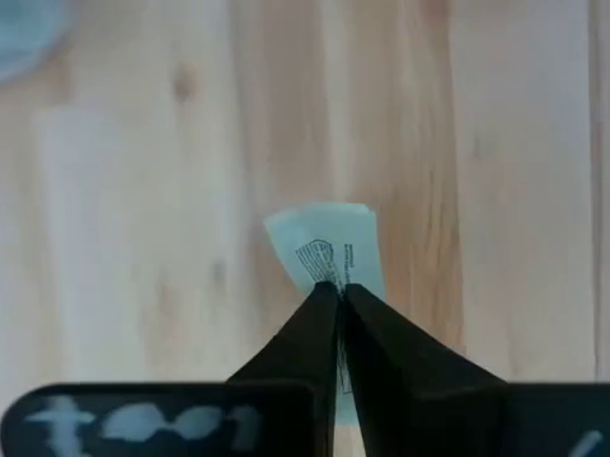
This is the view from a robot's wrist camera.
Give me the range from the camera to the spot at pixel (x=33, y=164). about 6.6 in
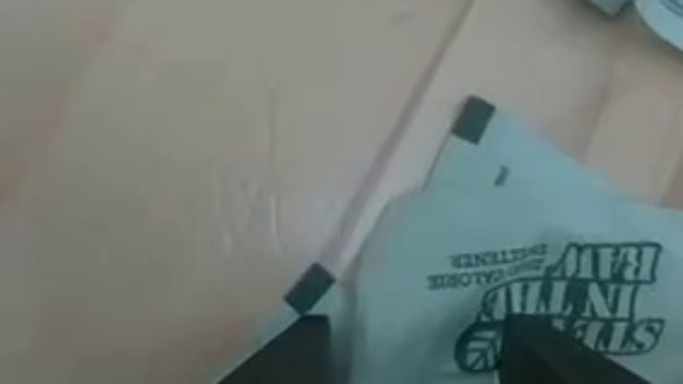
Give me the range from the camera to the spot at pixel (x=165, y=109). about 4.3 in
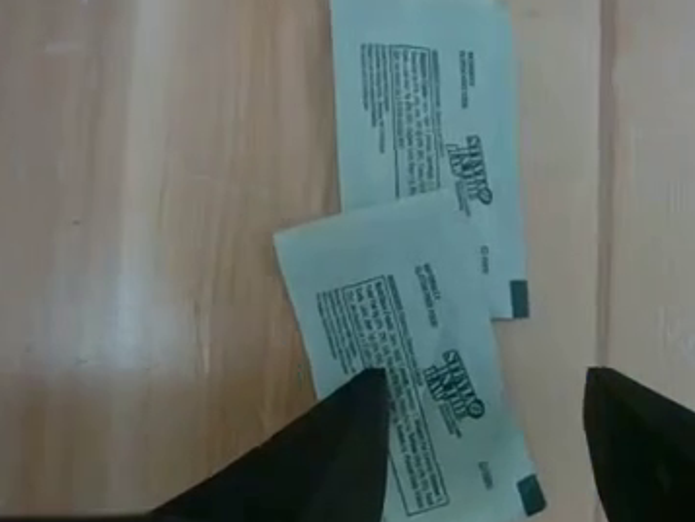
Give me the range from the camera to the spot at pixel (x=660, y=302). about 4.6 in
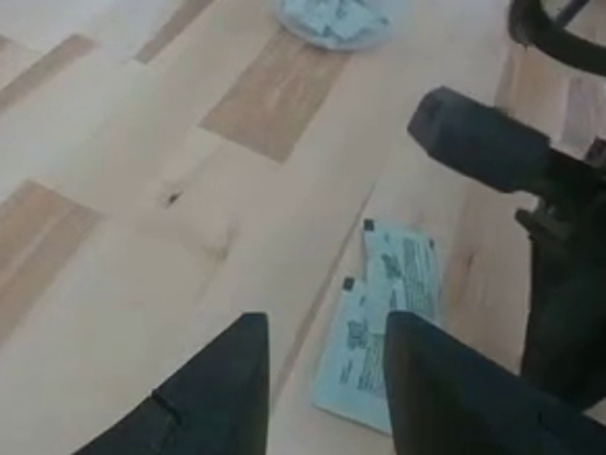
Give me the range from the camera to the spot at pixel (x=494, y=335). about 11.4 in
